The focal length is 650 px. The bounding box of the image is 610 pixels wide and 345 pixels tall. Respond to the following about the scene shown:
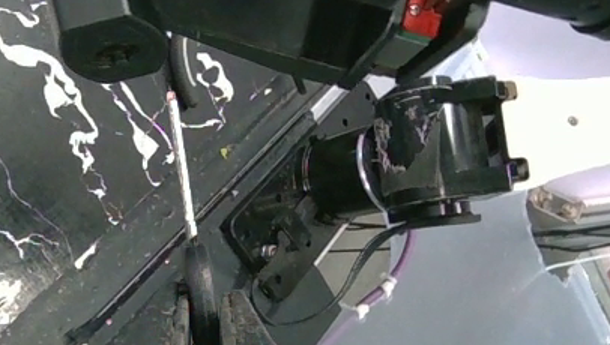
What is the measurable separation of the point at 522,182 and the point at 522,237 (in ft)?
1.120

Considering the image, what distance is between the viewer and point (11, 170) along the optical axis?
1.074ft

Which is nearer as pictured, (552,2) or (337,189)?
(552,2)

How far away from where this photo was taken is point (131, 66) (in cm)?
15.0

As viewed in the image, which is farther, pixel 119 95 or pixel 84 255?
pixel 119 95

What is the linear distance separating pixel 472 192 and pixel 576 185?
1.259ft

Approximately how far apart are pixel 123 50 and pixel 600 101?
31.4 cm

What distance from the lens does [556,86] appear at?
1.262 feet

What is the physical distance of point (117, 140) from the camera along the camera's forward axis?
37.9 centimetres

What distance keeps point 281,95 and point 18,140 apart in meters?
0.209

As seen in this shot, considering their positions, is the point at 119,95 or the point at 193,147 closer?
the point at 119,95

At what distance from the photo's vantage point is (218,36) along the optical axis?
175 millimetres

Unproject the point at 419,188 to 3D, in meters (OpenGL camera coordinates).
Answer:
(0.064, -0.010, -0.384)

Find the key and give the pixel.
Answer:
(181, 167)

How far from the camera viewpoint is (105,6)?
127 mm

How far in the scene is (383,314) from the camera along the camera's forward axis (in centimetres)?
52.3

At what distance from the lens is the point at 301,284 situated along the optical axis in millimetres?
462

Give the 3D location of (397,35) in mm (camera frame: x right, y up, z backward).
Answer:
(20, 30, -151)
